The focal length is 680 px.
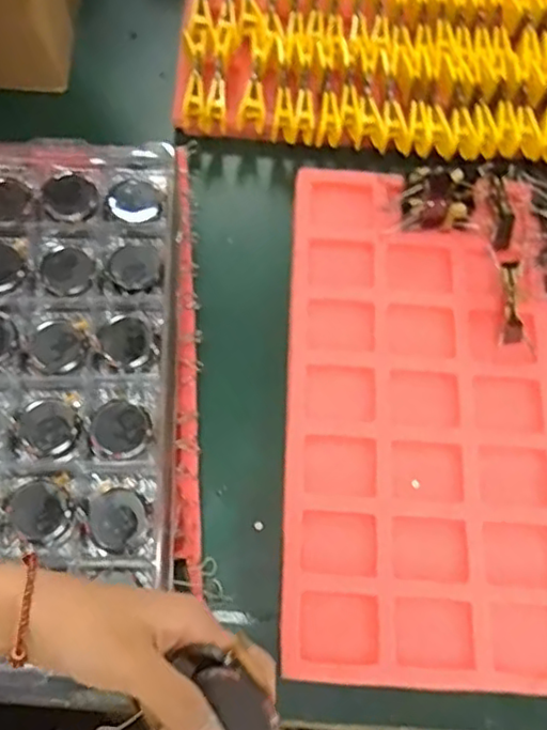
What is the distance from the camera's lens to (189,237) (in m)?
0.68

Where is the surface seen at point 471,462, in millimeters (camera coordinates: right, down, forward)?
(180, 90, 624)

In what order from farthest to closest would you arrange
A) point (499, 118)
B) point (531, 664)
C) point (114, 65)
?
point (114, 65) > point (499, 118) > point (531, 664)

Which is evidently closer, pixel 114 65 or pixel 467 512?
pixel 467 512

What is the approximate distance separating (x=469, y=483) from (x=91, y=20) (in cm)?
67.4

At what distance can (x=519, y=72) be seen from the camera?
75.9 centimetres

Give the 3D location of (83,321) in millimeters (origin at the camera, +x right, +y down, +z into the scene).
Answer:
(-156, -35, 557)

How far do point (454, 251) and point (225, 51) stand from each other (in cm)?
33.0

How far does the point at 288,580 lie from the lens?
1.854ft

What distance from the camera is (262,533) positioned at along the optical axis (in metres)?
0.60

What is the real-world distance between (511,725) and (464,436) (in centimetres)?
24.4

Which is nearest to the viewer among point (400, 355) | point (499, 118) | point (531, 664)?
point (531, 664)

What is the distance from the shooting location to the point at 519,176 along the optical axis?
0.73 m

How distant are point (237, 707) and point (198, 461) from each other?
0.32 m

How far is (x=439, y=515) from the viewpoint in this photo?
602mm

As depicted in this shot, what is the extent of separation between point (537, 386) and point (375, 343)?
0.523ft

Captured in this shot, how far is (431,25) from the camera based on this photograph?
76.9 centimetres

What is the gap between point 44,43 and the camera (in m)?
0.72

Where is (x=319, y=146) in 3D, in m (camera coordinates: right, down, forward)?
(0.049, -0.232, 0.748)

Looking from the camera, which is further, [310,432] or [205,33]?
[205,33]

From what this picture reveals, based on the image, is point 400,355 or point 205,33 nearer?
point 400,355

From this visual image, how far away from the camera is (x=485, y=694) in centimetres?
55.1

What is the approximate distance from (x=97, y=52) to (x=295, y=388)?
1.567 ft
